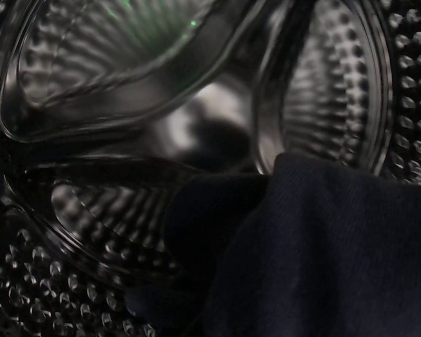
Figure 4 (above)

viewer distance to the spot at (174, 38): 15.7 cm.
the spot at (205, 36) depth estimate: 15.8 cm.
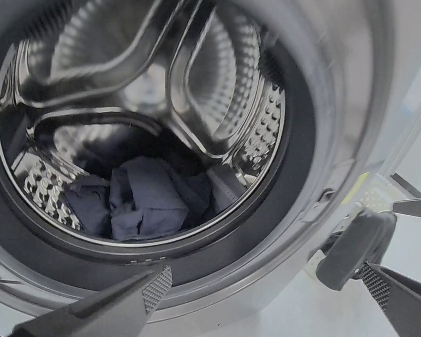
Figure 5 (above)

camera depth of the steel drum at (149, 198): 32.8 cm.
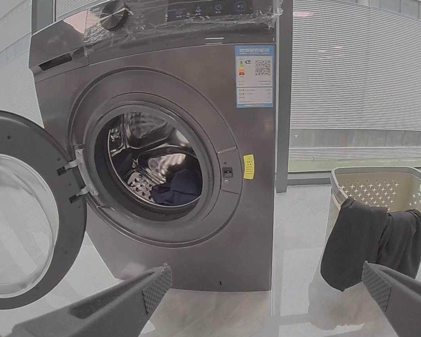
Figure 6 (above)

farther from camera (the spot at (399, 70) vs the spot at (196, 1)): The spot at (399, 70).
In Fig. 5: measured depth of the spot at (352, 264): 44.8 cm.
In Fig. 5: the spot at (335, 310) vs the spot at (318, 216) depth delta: 26.5 cm.
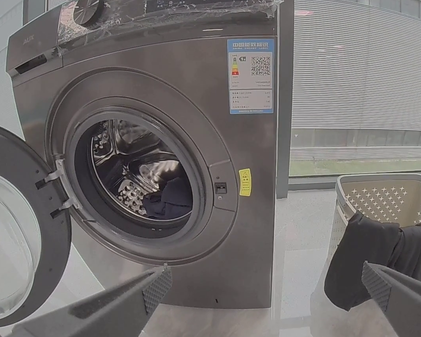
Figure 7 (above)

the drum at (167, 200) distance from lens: 58.6 cm.
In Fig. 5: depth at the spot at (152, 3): 27.9 cm.
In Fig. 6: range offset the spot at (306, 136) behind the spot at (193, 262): 53.9 cm.
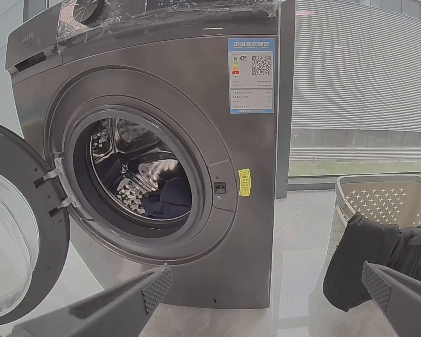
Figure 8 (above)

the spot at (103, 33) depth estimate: 28.2 cm.
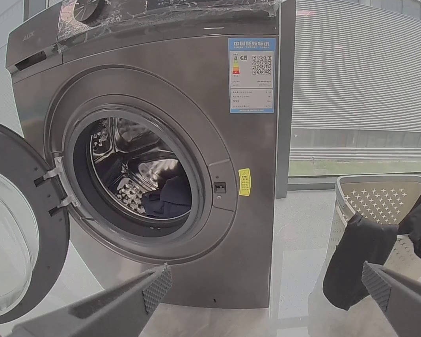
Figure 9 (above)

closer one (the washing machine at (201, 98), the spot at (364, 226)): The washing machine at (201, 98).
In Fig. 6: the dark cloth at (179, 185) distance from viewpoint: 64.9 cm.
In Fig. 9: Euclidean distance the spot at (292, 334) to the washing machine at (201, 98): 65.1 cm.
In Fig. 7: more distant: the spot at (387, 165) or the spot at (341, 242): The spot at (387, 165).
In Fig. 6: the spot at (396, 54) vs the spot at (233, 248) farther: The spot at (396, 54).
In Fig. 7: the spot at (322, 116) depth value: 98.5 cm.
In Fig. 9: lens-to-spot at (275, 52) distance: 25.1 cm.
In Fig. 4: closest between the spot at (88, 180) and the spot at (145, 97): The spot at (145, 97).
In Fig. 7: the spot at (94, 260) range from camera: 58.4 cm.
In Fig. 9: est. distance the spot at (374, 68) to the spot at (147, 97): 116.0 cm.
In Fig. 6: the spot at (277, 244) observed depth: 79.8 cm.
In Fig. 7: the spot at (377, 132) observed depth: 95.2 cm.
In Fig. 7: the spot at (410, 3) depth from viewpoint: 56.9 cm.
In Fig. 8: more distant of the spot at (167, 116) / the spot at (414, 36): The spot at (414, 36).
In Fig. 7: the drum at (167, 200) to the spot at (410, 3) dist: 155.4 cm.
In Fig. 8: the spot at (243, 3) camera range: 22.2 cm.
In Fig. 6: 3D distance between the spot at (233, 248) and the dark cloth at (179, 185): 25.3 cm.
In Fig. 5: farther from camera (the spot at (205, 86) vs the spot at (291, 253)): The spot at (205, 86).
